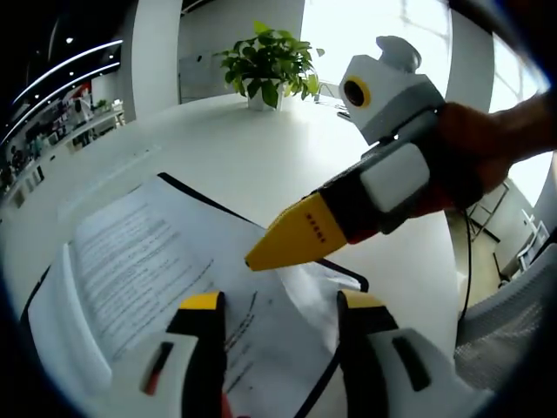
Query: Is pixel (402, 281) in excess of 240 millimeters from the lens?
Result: no
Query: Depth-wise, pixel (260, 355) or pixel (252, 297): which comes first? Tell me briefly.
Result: In the comparison between pixel (260, 355) and pixel (252, 297), the closer to the camera is pixel (260, 355).
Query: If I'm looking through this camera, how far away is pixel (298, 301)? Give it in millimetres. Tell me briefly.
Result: From the viewpoint of this photo, pixel (298, 301) is 116 millimeters away.
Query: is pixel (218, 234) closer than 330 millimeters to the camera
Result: yes
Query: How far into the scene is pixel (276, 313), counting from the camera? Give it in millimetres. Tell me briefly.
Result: The camera is separated from pixel (276, 313) by 110 millimeters.
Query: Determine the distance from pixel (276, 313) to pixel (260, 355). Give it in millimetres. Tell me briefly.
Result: The distance separating pixel (276, 313) and pixel (260, 355) is roughly 33 millimeters.
